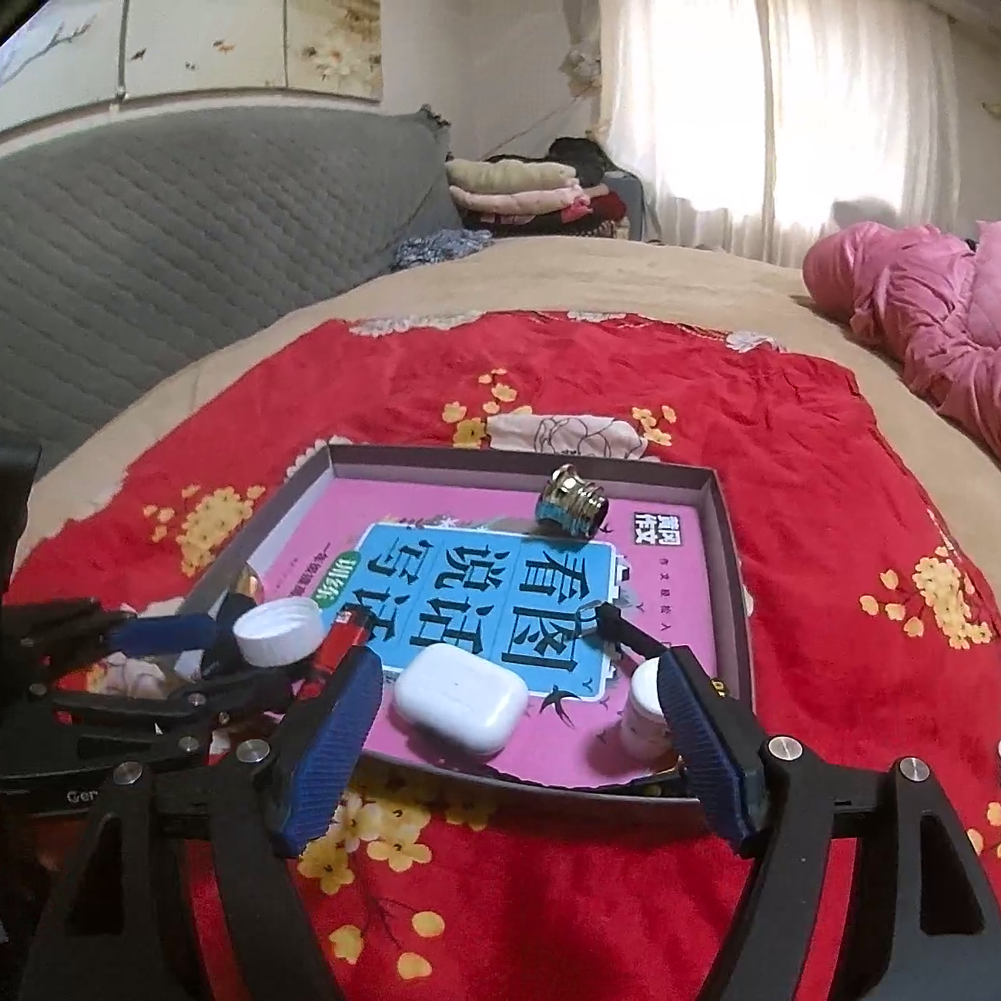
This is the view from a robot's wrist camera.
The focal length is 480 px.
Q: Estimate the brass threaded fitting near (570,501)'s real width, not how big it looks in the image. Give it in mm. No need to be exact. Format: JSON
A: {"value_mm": 41}
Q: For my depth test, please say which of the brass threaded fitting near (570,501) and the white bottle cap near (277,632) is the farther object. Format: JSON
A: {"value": "brass threaded fitting"}
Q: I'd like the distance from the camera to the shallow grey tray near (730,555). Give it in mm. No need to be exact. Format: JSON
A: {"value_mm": 248}
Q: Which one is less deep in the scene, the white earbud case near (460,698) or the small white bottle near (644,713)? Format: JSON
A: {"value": "small white bottle"}
